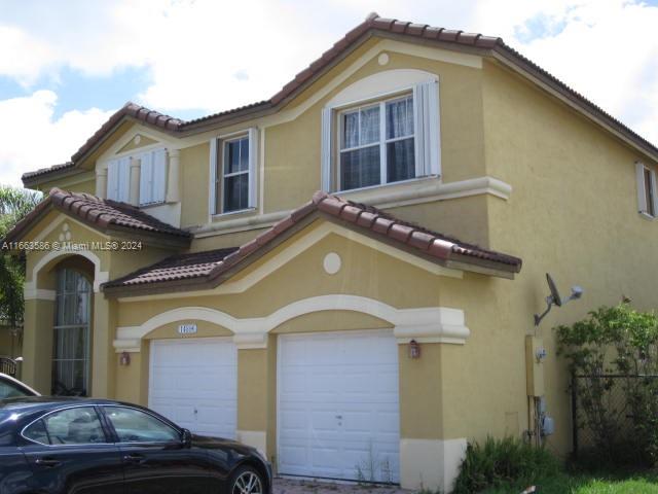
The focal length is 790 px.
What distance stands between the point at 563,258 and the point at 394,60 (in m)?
4.67

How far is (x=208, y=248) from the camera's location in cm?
1554

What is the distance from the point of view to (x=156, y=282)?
43.6 feet

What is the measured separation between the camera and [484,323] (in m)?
11.6

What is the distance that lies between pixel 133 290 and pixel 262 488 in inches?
218

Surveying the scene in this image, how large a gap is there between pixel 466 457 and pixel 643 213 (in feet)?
30.9

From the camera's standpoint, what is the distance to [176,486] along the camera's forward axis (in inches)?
323

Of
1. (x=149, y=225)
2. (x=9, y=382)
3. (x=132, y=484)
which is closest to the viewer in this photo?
(x=132, y=484)

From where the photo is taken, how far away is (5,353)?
89.2 ft

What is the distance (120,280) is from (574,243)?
329 inches

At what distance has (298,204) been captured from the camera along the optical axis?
14.3 metres

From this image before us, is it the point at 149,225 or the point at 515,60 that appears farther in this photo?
the point at 149,225

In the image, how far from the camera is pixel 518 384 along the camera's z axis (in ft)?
40.1

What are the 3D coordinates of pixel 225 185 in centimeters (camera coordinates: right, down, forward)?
(-207, -123, 1573)

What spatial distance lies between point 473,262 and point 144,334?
635cm

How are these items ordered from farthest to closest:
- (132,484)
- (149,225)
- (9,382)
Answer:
(149,225) > (9,382) > (132,484)

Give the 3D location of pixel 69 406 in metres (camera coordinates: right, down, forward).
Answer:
(-2.57, 1.57, 7.78)

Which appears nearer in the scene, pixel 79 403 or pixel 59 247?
pixel 79 403

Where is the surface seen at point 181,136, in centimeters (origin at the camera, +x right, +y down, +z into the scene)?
(-304, -227, 1616)

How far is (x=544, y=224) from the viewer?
13.7 meters

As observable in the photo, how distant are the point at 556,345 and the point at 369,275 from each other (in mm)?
4164

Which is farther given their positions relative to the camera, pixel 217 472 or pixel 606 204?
pixel 606 204

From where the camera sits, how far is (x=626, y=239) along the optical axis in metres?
16.8
